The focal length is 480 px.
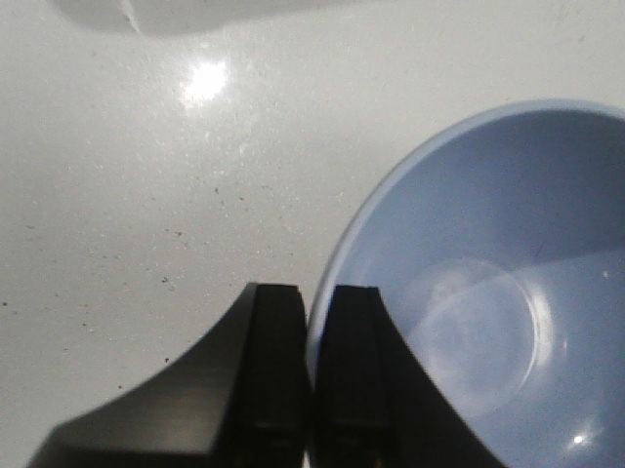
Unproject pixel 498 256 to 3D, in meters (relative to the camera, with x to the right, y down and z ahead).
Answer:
(0.061, 0.015, 0.160)

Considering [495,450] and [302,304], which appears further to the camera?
[495,450]

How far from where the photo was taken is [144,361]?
8.59 inches

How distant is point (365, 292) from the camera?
11.3cm

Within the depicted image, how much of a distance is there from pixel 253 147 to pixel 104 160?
0.072 meters

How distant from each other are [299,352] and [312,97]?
17.6 cm

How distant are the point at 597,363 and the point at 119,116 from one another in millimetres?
226

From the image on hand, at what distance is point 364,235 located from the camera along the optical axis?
0.450ft

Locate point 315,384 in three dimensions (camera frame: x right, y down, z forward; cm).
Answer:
(0.0, 3.0, 8.2)

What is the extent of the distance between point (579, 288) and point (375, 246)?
73mm

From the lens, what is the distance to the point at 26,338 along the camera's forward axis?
218 mm

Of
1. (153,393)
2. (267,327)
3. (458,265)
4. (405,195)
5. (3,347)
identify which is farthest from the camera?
(3,347)

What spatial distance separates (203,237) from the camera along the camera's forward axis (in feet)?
0.751

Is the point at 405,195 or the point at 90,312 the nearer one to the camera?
the point at 405,195

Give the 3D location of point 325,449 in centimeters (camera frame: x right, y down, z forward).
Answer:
(0.2, 3.7, 7.5)

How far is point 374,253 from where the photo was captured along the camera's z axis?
14.3cm

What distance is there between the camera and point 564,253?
15.8 cm

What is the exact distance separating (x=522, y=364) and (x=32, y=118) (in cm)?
24.1

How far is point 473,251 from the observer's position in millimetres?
158

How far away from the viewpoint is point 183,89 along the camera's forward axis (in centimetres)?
24.1

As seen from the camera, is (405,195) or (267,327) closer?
(267,327)

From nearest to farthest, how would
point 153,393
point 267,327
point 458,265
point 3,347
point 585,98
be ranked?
point 153,393, point 267,327, point 458,265, point 3,347, point 585,98

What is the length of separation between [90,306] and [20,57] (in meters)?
0.130
